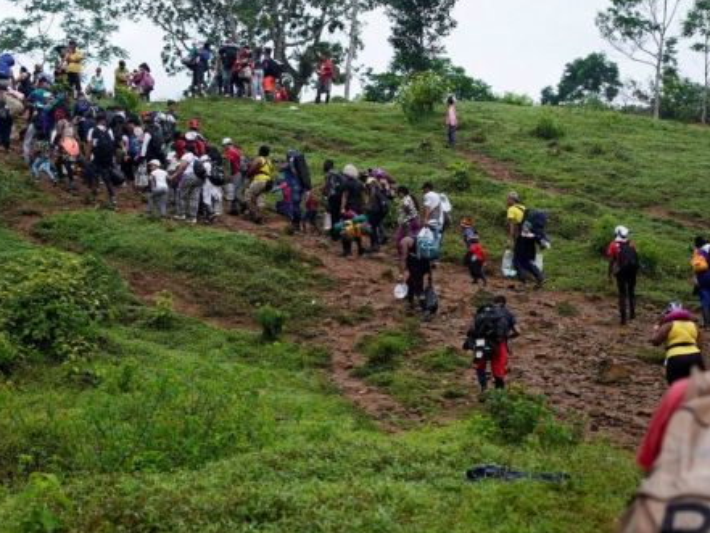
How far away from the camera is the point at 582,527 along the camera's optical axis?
872 centimetres

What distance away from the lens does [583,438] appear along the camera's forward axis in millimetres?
13009

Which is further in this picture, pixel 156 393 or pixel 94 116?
pixel 94 116

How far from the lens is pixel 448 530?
851 centimetres

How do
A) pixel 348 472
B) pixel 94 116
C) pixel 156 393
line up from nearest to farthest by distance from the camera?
pixel 348 472
pixel 156 393
pixel 94 116

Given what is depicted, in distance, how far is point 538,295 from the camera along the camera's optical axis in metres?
19.7

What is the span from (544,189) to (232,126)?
768 centimetres

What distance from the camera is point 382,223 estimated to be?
21630 millimetres

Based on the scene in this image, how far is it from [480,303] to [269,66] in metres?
18.1

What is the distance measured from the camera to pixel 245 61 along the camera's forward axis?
110 ft

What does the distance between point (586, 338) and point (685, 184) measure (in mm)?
11543

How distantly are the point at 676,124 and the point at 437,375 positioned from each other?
78.1 ft

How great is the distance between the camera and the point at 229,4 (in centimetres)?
4388

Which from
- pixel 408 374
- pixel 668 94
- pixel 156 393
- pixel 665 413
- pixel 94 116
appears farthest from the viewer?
pixel 668 94

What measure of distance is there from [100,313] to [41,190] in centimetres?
668

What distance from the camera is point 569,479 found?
9929 mm

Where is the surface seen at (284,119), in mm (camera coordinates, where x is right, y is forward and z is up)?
(-1817, 31098, 3725)

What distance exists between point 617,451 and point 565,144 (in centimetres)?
1999

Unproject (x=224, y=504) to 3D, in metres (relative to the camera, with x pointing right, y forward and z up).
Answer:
(-1.00, 9.29, -1.82)

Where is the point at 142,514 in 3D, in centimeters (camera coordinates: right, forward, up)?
(-160, 912, -187)

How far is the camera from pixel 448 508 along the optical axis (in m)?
9.06

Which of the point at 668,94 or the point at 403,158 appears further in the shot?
the point at 668,94

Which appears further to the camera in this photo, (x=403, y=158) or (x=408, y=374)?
(x=403, y=158)
